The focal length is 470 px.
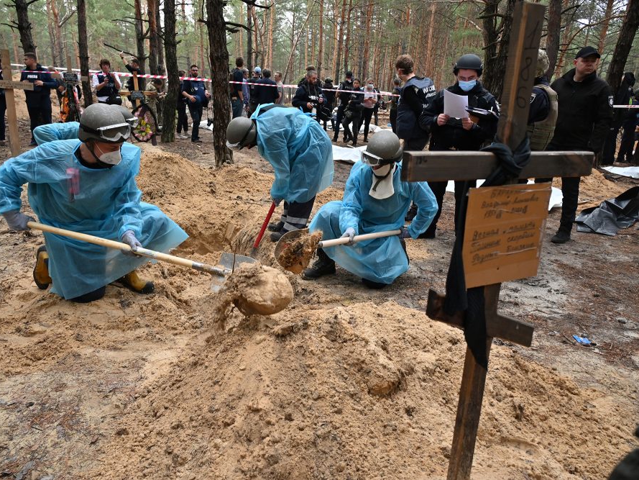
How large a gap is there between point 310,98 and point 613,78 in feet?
21.5

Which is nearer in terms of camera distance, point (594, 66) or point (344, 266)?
point (344, 266)

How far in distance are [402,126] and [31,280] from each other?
4371 mm

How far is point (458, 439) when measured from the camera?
5.82ft

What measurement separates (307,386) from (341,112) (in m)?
11.3

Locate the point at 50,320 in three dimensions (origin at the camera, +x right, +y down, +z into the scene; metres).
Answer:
(-2.00, 0.60, 3.46)

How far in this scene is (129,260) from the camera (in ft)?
12.8

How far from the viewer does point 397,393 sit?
96.2 inches

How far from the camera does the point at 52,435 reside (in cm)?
236

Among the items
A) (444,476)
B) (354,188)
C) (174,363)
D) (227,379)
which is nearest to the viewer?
(444,476)

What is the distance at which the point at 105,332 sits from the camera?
342 cm

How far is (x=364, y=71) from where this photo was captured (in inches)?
915

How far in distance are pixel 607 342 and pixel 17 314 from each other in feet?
14.1

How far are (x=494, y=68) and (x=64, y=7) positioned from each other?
36607 millimetres

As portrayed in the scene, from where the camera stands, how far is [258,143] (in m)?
4.56

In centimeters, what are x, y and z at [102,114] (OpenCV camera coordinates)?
(-149, -86, 319)

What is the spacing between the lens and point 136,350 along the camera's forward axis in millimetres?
3188

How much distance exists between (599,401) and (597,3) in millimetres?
20535

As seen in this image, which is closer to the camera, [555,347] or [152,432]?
[152,432]

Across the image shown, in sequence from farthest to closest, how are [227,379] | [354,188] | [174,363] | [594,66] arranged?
[594,66] → [354,188] → [174,363] → [227,379]

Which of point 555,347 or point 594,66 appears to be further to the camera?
point 594,66

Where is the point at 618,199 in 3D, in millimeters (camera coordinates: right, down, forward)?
(4054, -546, 6480)

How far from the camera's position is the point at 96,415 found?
8.22ft
